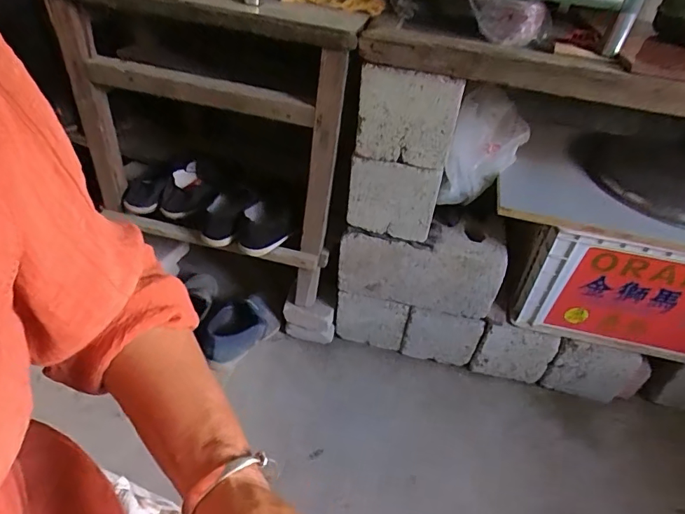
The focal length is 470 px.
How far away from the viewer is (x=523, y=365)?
1.065m

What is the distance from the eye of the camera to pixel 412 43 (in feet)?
2.278

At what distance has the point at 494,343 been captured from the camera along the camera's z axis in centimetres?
103.5

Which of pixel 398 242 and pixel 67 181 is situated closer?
pixel 67 181

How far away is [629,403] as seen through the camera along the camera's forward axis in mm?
1114

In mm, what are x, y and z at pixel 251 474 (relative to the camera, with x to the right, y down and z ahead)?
(-49, 116, 251)

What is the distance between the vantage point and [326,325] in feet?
3.547

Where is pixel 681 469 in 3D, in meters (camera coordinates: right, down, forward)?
(0.723, 0.453, 1.003)

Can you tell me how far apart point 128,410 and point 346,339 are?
33.49 inches

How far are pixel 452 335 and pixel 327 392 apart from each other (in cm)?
30.2

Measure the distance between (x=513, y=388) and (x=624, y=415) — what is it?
25.9 centimetres

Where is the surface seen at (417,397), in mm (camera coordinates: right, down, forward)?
(164, 309, 1035)

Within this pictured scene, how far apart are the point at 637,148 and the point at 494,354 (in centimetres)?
66.3

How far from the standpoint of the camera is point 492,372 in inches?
43.09

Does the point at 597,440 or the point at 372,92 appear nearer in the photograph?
the point at 372,92

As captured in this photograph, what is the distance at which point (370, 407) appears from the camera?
995mm

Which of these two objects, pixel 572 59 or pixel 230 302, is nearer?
pixel 572 59

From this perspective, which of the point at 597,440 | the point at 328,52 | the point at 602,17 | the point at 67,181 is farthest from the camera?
the point at 597,440

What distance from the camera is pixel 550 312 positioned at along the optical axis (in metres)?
0.978

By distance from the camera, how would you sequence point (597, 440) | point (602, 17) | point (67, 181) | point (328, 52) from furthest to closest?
1. point (597, 440)
2. point (602, 17)
3. point (328, 52)
4. point (67, 181)

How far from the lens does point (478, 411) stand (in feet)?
3.376

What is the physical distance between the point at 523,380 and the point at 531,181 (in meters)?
0.461

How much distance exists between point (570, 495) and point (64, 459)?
2.987 ft
